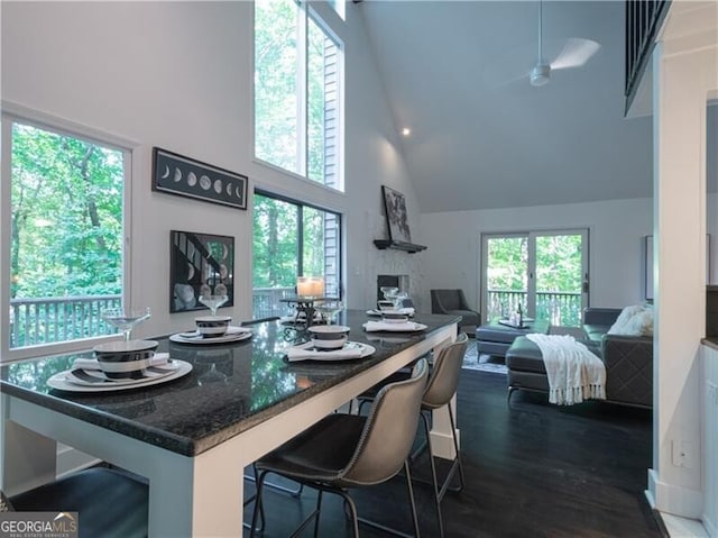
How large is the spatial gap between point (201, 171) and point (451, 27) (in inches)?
163

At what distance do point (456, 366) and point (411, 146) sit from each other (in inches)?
235

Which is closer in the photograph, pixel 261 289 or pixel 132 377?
pixel 132 377

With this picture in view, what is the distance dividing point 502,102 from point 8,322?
6194 mm

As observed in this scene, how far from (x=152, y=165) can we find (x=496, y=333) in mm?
4160

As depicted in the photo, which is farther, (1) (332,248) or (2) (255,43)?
(1) (332,248)

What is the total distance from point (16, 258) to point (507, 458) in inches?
126

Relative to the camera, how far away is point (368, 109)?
235 inches

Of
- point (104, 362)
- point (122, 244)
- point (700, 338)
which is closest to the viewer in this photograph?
point (104, 362)

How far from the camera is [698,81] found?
6.22 ft

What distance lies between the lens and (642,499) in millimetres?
1983

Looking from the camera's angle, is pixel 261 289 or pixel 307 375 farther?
pixel 261 289

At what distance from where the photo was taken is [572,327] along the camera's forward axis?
6918mm

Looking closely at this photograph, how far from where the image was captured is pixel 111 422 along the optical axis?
2.38 feet

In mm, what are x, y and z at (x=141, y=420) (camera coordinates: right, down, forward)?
(-413, 288, 709)

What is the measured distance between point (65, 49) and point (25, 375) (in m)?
2.21

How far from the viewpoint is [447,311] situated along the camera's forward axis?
23.5 ft

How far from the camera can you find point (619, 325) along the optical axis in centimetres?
386

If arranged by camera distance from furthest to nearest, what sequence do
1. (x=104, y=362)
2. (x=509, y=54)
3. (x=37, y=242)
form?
(x=509, y=54), (x=37, y=242), (x=104, y=362)

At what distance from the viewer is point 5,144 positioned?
204 centimetres

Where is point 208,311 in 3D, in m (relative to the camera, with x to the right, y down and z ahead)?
(-1.33, 0.38, 3.30)

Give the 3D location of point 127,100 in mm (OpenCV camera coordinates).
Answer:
(-1617, -1174, 2604)

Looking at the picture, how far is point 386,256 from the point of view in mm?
6602
